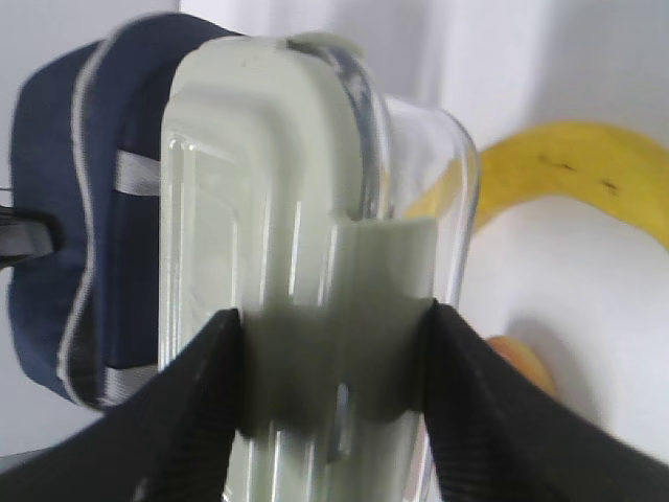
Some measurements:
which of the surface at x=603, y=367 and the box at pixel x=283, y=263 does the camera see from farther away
The surface at x=603, y=367
